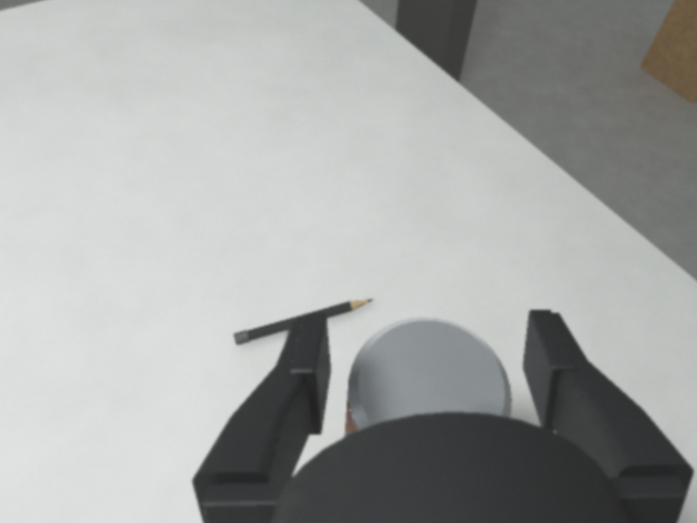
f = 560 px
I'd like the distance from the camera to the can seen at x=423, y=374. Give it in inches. ~8.7 in.
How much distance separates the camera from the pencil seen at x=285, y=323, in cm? ~36.3 cm.
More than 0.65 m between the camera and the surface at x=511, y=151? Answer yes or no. No.
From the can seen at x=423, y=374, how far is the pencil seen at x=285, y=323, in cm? ~15.9 cm.
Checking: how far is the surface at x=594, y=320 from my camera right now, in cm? ~37.8 cm.
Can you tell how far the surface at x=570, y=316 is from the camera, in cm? ~38.0 cm.
